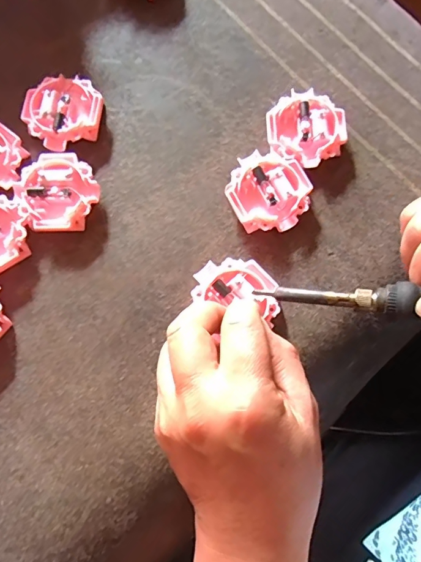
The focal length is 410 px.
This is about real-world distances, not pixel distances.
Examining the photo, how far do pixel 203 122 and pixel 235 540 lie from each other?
10.13 inches

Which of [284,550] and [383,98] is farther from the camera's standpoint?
[383,98]

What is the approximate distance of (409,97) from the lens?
295 millimetres

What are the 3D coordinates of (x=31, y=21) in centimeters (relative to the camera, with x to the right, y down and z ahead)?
(-13.8, -20.0, 31.6)

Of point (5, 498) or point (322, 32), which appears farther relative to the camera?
point (322, 32)

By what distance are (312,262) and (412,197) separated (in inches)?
3.22

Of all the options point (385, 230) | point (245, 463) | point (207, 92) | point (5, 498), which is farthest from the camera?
point (207, 92)

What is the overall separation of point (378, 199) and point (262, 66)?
0.431 ft

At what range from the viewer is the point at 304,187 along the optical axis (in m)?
0.27

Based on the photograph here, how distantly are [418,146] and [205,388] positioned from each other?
22.8 centimetres

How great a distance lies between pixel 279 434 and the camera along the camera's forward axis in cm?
18.3

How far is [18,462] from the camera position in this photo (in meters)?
0.24

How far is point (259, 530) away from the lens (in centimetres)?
19.1

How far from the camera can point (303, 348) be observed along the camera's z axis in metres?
0.26

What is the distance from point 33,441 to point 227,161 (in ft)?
0.72

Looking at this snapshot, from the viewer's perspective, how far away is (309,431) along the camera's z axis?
0.20 metres

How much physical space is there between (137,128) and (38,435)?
21.3cm

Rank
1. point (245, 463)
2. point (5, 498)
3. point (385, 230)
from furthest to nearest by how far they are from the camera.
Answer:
point (385, 230), point (5, 498), point (245, 463)

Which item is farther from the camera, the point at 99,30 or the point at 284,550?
the point at 99,30

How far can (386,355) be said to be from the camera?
27.5 cm

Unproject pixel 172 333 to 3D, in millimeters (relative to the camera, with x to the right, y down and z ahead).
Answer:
(-19, 27, 208)

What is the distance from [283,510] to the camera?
0.19 m

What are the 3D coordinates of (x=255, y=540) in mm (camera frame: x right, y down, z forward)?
(21, 122, 192)
